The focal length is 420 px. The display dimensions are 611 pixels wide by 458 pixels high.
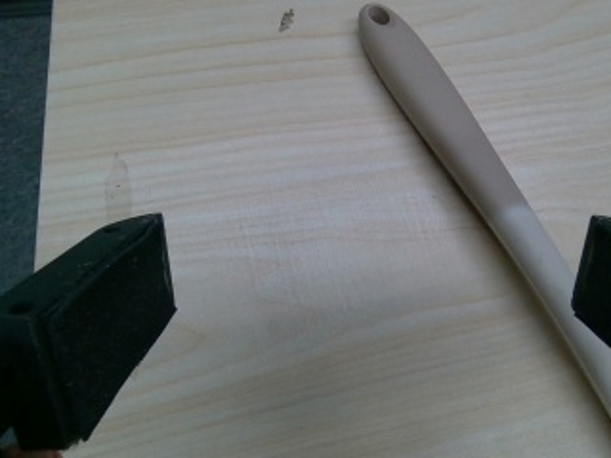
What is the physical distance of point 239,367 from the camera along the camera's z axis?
146 mm

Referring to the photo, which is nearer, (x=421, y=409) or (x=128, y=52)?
(x=421, y=409)

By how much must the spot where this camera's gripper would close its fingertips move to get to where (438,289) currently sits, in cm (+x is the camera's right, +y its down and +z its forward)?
(3.0, 2.1, 4.2)

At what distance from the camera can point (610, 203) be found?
6.35 inches

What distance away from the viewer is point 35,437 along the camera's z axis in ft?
0.210

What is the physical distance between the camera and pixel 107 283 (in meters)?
0.073

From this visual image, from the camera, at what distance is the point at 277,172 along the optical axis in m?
0.174

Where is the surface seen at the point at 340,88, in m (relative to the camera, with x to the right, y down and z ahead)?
(0.017, -0.064, 0.189)

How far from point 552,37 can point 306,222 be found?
0.158 m

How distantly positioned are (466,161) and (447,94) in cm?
3.1

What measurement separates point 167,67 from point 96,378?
0.537 ft

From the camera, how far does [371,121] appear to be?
18.1cm

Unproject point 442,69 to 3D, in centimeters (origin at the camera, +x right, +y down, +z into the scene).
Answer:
(5.9, -6.8, 17.3)

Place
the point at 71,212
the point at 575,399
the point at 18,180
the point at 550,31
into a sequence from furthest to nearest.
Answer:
the point at 18,180, the point at 550,31, the point at 71,212, the point at 575,399

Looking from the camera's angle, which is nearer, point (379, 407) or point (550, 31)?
point (379, 407)

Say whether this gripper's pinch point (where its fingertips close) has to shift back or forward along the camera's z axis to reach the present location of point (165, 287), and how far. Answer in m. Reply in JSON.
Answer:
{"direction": "back", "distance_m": 0.018}

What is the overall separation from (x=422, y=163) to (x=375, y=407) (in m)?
0.098

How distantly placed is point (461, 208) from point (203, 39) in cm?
14.5

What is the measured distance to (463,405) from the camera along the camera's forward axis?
136mm

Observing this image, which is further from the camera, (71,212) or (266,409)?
(71,212)

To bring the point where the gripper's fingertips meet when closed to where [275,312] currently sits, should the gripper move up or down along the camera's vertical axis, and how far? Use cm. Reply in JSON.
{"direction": "down", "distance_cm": 2.8}

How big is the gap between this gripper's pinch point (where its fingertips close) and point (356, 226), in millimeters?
53

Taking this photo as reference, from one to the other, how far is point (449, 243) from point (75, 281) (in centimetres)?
13.0

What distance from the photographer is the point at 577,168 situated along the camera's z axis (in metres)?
0.168

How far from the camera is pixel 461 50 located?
0.195 m

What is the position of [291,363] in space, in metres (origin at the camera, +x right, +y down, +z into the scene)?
(-0.005, 0.047, 0.145)

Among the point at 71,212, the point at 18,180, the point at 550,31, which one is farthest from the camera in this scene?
the point at 18,180
